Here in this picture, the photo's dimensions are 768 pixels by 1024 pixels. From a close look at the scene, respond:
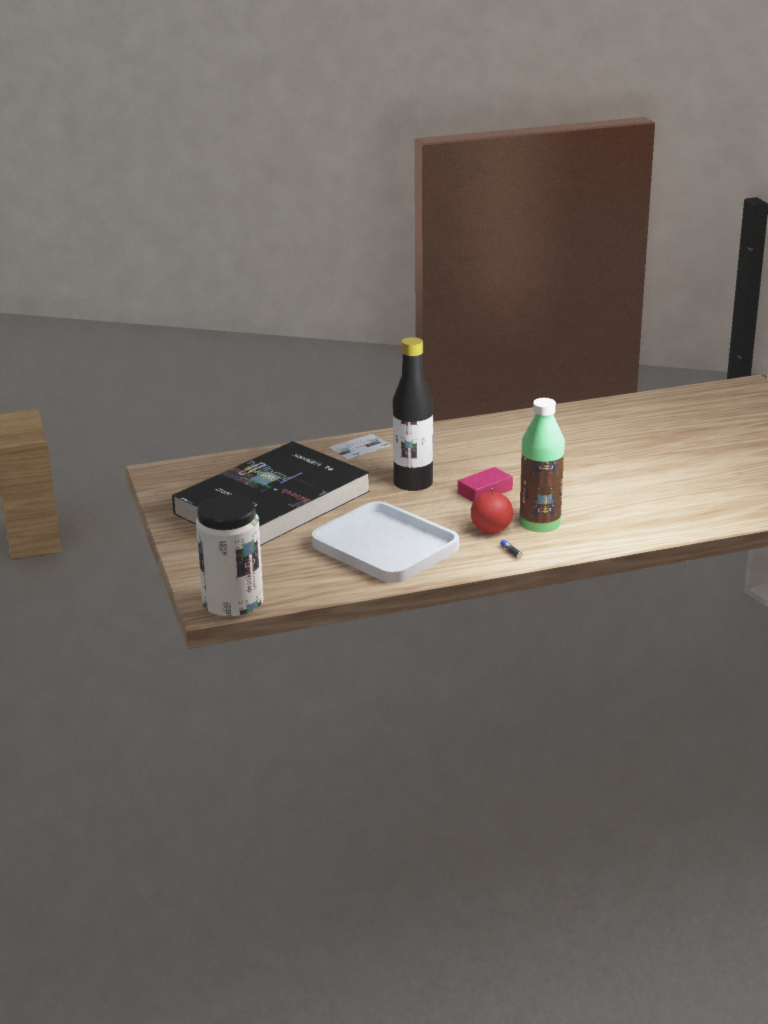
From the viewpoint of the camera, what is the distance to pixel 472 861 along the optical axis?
2.726m

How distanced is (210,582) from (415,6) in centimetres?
287.0

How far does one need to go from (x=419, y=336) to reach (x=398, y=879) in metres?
1.716

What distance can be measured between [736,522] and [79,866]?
1.315 m

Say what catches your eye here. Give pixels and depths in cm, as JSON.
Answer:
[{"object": "book", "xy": [281, 488], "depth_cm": 227.6}]

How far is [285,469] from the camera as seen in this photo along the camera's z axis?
7.652ft

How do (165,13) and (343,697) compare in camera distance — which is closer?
(343,697)

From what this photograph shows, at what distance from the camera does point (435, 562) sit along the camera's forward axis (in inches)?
84.11

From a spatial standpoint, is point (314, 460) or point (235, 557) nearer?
point (235, 557)

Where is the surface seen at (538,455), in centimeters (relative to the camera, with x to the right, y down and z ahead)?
(21.6, -7.9, 215.6)

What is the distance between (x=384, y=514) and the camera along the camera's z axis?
2262 millimetres

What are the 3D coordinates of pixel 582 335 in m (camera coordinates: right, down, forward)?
(0.531, -0.472, 4.120)

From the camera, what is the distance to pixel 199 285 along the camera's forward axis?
4.980 m

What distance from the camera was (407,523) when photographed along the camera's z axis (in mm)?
2236

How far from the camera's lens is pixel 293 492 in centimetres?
226.4

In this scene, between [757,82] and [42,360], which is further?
[42,360]

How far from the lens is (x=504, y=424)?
2.542m

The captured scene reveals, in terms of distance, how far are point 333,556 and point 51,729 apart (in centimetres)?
117.6
